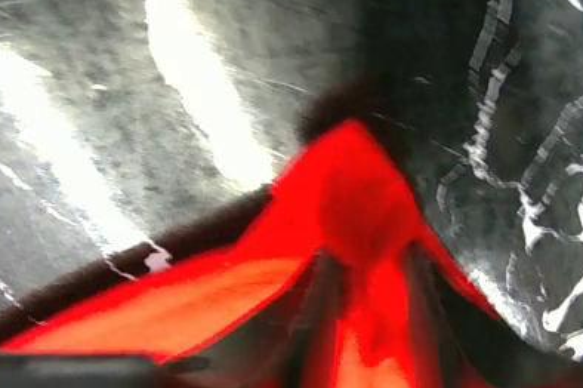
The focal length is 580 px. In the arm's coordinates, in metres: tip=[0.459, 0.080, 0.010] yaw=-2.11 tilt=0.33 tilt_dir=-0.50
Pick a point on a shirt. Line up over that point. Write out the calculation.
Shirt: pixel (352, 193)
Going straight down, the gripper lands at: (366, 259)
Gap right in the picture ~ -0.003 m
Gap up in the picture ~ 0.023 m
Picture right, in the arm's axes = (cos(yaw), sin(yaw)) = (cos(-2.11), sin(-2.11)) = (-0.513, -0.858)
Picture up, in the arm's axes = (-sin(yaw), cos(yaw)) = (0.858, -0.513)
Move = gap right * picture right + gap up * picture up = -0.003 * (-0.513, -0.858) + 0.023 * (0.858, -0.513) = (0.021, -0.009) m
Target = tip + move = (0.459, 0.080) + (0.021, -0.009) = (0.480, 0.071) m
Distance to move = sqrt(0.021**2 + (-0.009)**2) = 0.023 m
Lined up before the move (within 0.02 m)? 0.023 >= 0.02, so no
